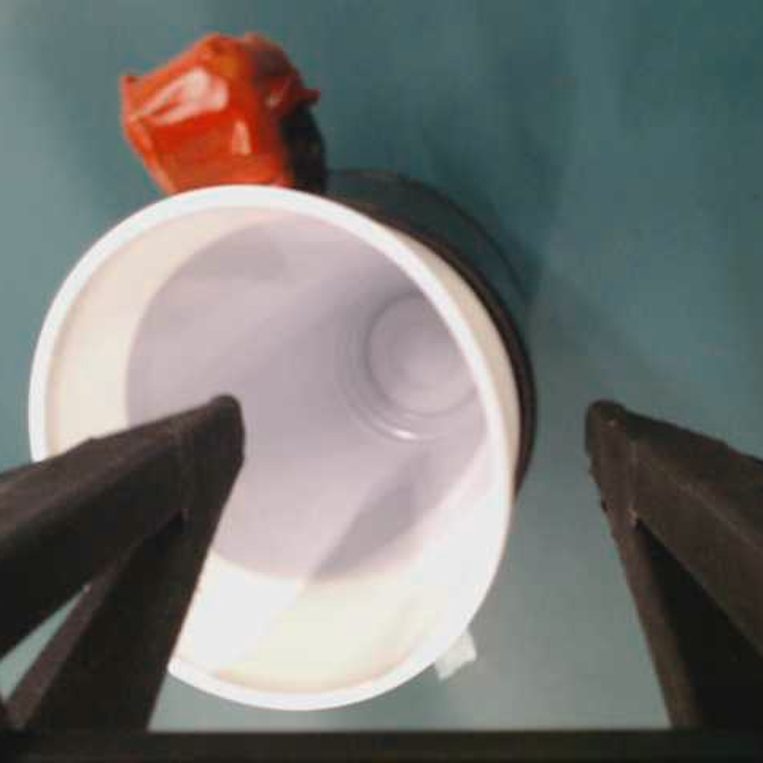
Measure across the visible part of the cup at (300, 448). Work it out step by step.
True span ≈ 7.4 cm
Endpoints: (146, 207), (436, 660)
Span in pixels = √((436 - 146)² + (660 - 207)²) = 538 px
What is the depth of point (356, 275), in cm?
18.7
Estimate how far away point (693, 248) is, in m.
0.211
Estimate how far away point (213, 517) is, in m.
0.121
